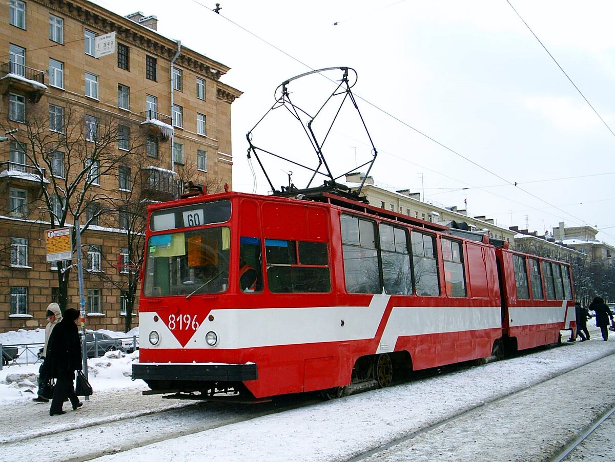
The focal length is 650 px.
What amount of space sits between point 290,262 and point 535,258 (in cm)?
1338

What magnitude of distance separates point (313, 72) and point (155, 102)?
35610mm

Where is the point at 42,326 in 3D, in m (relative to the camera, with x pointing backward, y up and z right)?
(-34.78, -5.11, -14.27)

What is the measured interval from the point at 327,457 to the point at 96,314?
34.2 metres

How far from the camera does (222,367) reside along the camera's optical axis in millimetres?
8391

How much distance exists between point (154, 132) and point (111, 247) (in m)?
8.75

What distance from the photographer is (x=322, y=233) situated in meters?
9.89

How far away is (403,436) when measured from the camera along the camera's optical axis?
24.0 ft

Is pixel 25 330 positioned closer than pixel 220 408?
No

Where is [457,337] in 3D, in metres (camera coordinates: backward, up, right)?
(-13.95, -2.31, 3.24)

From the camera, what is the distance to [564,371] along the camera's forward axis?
1380 centimetres

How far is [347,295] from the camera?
10.1 metres

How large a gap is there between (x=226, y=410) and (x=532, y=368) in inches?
316

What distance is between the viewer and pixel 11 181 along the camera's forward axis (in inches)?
1321

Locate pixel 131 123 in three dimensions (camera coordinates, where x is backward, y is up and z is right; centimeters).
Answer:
(-3828, 639, -1042)

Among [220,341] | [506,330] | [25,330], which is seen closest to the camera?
[220,341]

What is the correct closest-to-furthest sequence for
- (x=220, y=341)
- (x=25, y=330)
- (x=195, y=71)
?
(x=220, y=341) → (x=25, y=330) → (x=195, y=71)

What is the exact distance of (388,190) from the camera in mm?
67312

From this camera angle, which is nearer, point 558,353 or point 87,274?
point 558,353

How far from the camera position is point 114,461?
6.18m

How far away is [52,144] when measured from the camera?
32.5 metres

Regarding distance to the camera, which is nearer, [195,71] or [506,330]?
[506,330]

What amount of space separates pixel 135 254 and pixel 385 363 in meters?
27.5
